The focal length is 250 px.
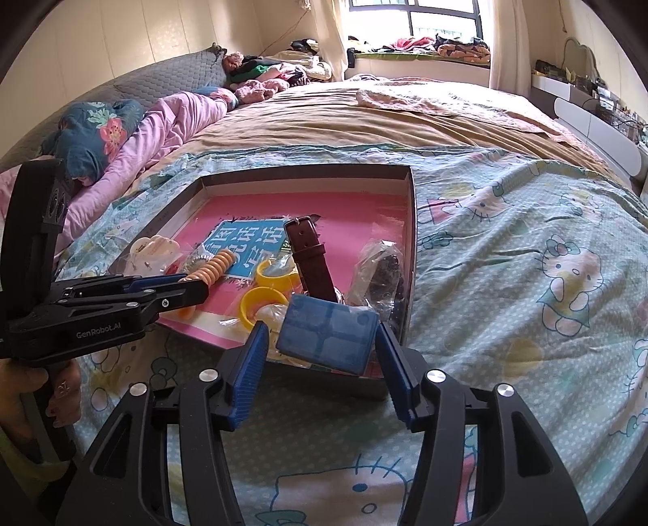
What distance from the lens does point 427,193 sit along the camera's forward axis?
0.855ft

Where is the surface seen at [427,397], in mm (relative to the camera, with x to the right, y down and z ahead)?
(34, 43, 68)

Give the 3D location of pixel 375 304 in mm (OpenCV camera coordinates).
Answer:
(31, 22, 141)

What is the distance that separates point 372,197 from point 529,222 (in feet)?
0.594

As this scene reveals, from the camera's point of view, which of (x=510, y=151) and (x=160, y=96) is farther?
(x=160, y=96)

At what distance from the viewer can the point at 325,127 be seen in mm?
525

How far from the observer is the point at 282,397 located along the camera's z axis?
5.44 inches

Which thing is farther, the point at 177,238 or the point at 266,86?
the point at 266,86

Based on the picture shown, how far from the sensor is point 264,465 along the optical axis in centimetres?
10.6

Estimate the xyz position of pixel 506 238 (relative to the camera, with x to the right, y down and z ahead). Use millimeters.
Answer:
(170, -26, 182)

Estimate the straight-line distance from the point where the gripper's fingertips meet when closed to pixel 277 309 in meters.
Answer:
0.034

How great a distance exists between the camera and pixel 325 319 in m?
0.109

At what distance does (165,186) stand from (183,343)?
45.2 centimetres

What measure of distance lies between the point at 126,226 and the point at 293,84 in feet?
5.946

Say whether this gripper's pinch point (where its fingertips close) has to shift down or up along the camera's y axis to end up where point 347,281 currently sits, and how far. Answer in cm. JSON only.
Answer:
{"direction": "up", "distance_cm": 2.6}

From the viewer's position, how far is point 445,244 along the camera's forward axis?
0.197m

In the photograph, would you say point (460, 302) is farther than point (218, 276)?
No

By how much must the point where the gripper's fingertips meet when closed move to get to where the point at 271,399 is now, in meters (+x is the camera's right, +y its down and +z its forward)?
(-0.032, 0.047, 0.009)

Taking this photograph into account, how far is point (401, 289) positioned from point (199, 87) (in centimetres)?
204.7

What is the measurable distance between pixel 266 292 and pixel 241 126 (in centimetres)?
77.5

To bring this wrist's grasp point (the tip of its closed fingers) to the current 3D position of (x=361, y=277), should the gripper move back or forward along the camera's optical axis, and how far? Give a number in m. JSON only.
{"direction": "forward", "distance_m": 0.022}

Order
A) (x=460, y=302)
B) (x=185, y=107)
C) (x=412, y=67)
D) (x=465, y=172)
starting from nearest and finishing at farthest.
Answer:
(x=460, y=302), (x=465, y=172), (x=185, y=107), (x=412, y=67)

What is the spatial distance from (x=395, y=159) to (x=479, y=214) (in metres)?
0.164

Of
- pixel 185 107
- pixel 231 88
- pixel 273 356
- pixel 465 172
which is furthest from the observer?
pixel 231 88

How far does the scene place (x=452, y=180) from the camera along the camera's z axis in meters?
0.265

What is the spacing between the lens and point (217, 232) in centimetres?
27.6

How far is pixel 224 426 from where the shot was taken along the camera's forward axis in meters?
0.058
